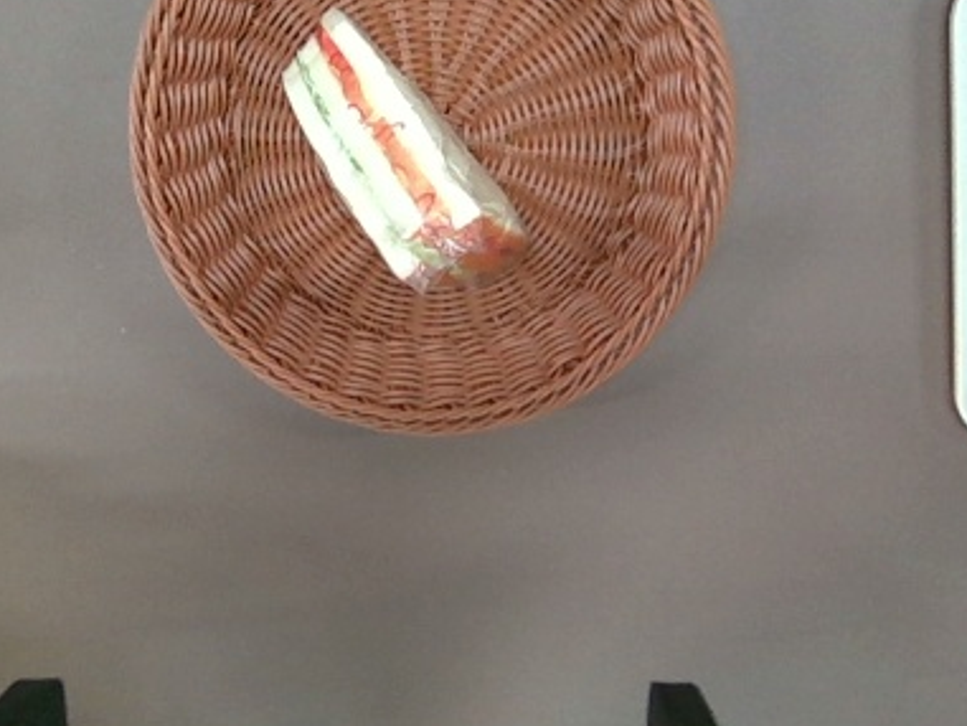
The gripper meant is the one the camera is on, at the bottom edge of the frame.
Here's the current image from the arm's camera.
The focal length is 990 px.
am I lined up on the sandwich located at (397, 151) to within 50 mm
No.
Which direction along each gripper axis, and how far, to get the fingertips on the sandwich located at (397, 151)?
Left: 4 mm, up: 107 mm and forward: 291 mm.
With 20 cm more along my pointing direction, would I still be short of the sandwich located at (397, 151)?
Yes.
